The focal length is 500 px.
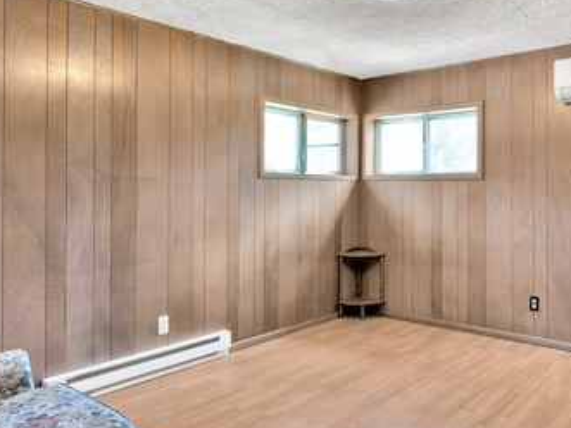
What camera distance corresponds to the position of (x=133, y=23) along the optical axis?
3320mm

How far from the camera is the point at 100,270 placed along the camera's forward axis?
3.28 m

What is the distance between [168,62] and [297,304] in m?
2.24

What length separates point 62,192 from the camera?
3.10 metres

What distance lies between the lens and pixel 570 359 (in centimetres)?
339

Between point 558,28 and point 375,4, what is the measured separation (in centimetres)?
133

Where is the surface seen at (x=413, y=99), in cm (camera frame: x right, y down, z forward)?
(120, -107, 449)

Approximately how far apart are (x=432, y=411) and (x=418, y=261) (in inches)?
76.2

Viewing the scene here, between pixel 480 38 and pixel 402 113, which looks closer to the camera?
pixel 480 38

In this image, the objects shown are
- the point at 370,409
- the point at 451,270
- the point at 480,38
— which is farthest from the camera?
the point at 451,270

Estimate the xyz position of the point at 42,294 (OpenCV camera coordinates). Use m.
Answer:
(-1.31, 0.43, 3.06)

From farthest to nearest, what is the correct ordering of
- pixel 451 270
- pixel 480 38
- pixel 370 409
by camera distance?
1. pixel 451 270
2. pixel 480 38
3. pixel 370 409

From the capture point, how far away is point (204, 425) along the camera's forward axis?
2.78 m

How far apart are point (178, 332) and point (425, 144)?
2.62 meters

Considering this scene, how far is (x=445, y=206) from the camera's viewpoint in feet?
14.0

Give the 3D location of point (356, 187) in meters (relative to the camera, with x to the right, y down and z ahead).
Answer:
(0.73, -0.28, 4.96)

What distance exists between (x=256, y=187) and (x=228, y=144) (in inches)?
16.8

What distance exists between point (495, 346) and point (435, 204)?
128cm

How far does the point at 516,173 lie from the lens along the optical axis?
3.79m

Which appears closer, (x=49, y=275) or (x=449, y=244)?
(x=49, y=275)

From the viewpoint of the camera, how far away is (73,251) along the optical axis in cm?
316

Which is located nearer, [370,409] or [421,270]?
[370,409]

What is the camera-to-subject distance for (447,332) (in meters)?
4.22
